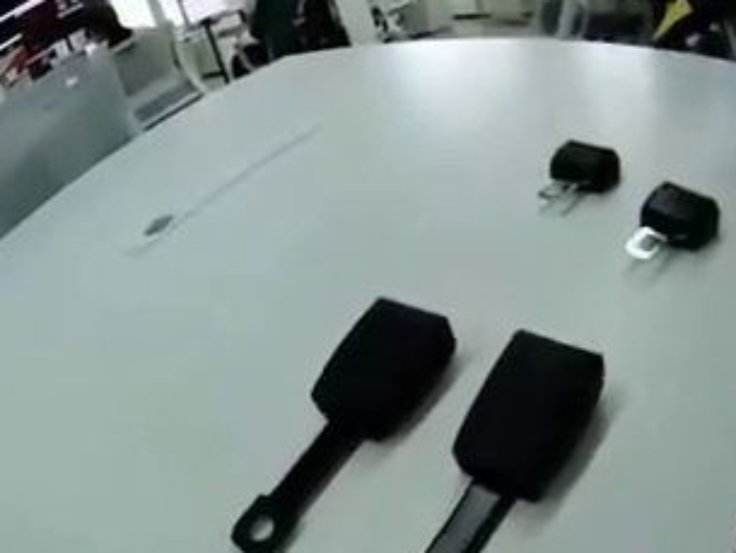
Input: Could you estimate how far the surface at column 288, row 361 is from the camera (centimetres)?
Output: 32.0
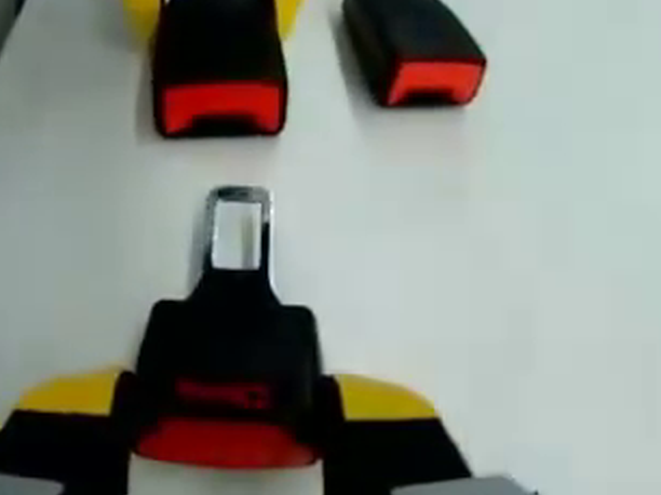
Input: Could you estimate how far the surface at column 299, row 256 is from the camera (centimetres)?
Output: 15.5
